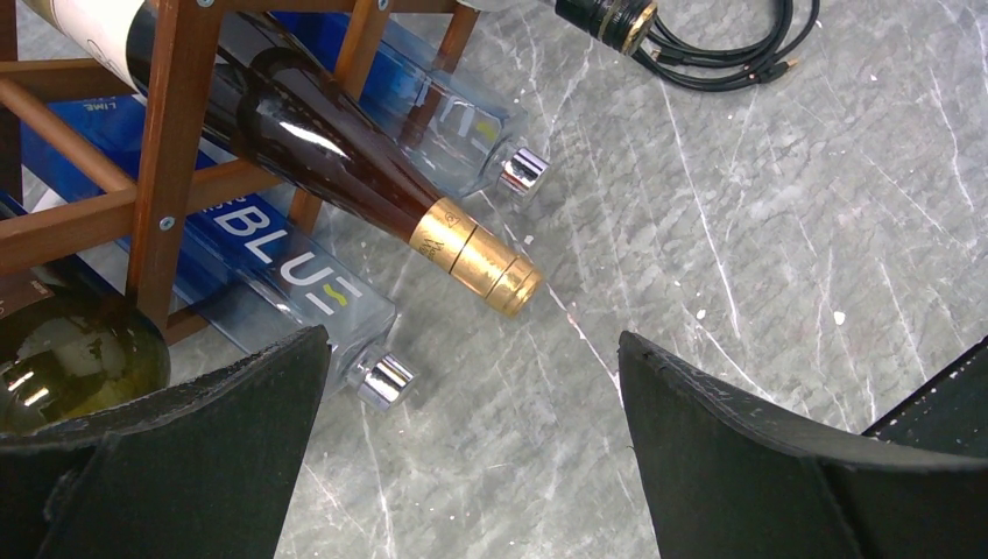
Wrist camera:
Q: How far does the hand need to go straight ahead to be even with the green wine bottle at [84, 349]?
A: 0.026 m
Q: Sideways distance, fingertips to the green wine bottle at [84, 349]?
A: left 0.164 m
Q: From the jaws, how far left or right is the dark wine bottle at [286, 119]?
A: left 0.094 m
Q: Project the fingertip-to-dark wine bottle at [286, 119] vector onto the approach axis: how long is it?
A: 0.129 m
